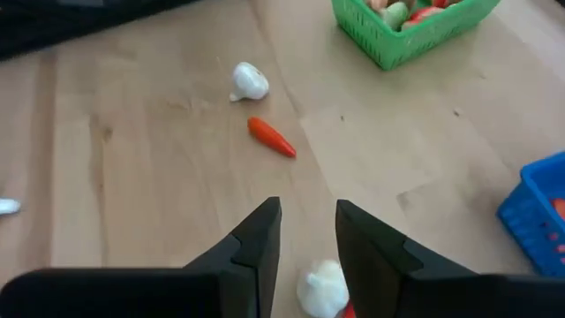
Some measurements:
### Shifting the gripper to the camera's left: is that moving closer to the white garlic bulb at (249,81)?
Yes

### If this photo were flipped upside down, would the white garlic bulb at (249,81) appear below the red pepper at (271,137)?
Yes

